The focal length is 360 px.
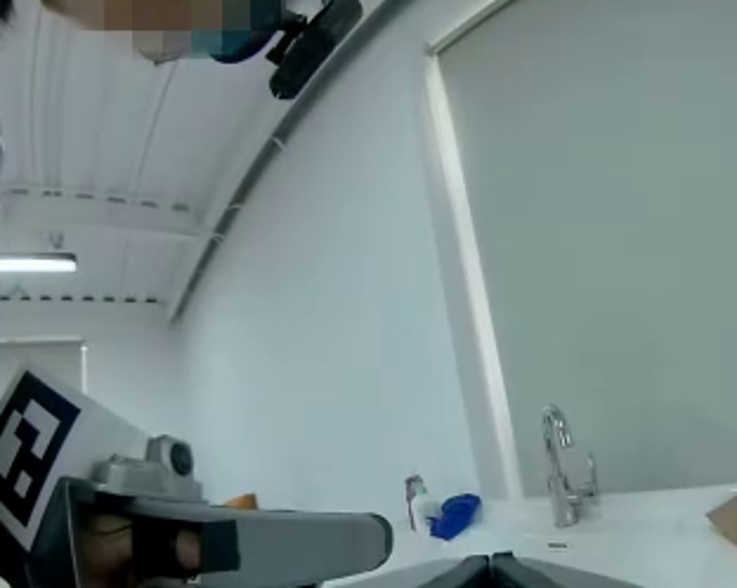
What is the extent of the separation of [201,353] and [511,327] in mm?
3074

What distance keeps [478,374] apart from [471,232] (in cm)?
48.6

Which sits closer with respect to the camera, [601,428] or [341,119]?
[601,428]

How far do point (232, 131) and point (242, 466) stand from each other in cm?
218.7

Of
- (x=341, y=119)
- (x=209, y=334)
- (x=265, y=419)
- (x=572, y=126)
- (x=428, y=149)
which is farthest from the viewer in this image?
(x=209, y=334)

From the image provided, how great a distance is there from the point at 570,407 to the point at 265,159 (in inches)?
93.17

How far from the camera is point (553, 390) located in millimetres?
848

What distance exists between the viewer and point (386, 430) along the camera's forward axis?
1.13 metres

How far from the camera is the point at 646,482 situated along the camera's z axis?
59.0cm

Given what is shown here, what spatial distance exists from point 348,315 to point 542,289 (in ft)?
2.39

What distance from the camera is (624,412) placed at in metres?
0.68

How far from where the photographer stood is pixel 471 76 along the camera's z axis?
1.32m

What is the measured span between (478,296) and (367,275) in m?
0.42

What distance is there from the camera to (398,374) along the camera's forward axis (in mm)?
1114

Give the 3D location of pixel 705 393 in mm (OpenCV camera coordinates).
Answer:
(740, 190, 532)

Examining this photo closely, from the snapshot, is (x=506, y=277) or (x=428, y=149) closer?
(x=506, y=277)

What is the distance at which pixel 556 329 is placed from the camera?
0.88m

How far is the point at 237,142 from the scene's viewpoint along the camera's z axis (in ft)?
8.27

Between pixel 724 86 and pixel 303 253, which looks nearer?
pixel 724 86

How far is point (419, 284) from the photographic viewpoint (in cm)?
109.1

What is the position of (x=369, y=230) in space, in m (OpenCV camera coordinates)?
(0.001, -0.231, 1.350)

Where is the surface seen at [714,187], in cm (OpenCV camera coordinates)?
(77.8, -31.6, 59.3)

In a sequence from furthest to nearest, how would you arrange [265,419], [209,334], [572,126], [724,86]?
[209,334]
[265,419]
[572,126]
[724,86]
